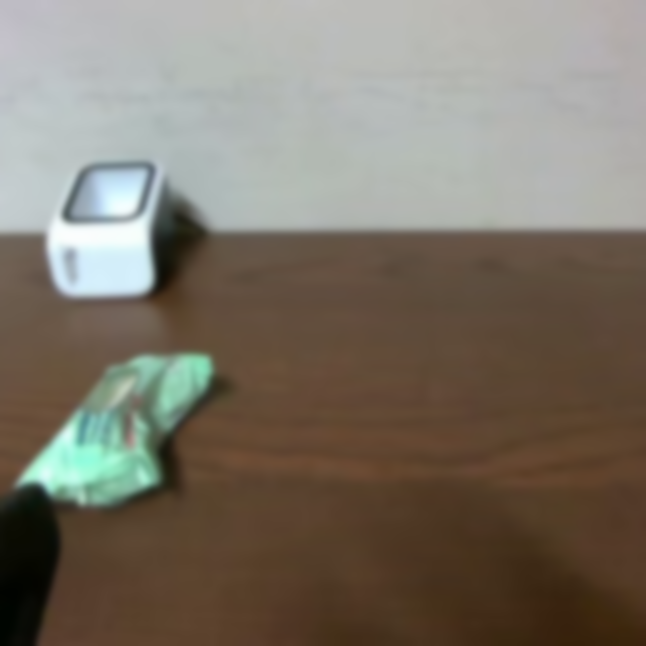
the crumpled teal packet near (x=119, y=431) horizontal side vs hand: left
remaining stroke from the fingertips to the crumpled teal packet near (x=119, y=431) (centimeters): 18.0
